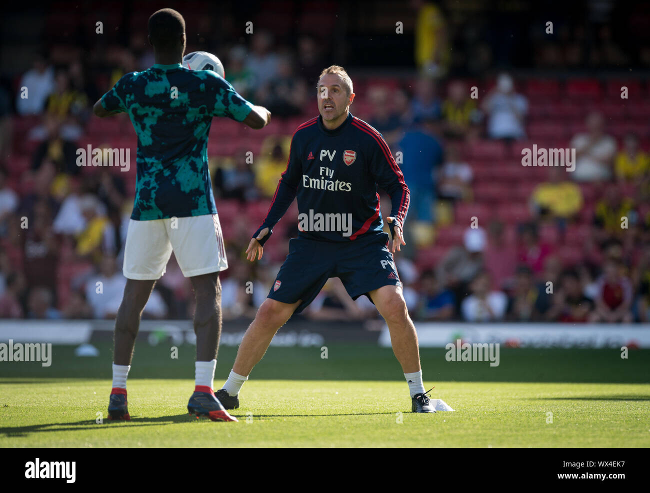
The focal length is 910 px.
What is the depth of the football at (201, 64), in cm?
638.7
